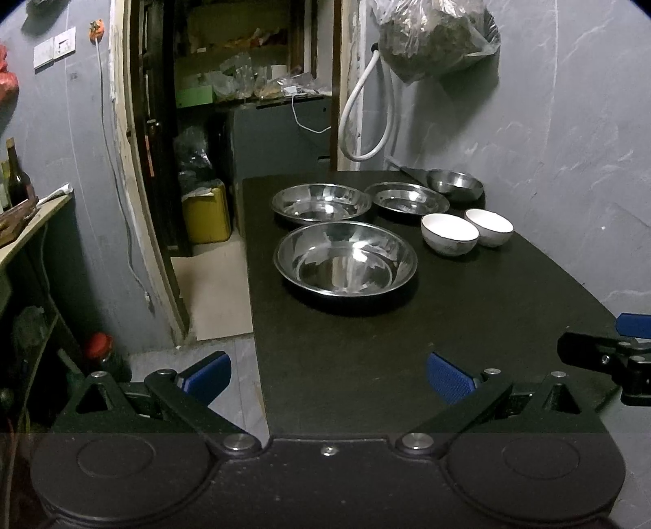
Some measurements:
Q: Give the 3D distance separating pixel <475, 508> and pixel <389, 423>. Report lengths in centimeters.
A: Just about 18.6 cm.
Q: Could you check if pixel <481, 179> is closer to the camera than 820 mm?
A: yep
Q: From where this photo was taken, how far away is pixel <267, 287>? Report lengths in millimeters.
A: The camera is 339 mm from pixel <267, 287>.
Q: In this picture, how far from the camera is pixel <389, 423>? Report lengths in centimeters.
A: Pixel <389, 423> sits about 20.7 cm away.
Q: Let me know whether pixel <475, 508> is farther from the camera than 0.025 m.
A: yep
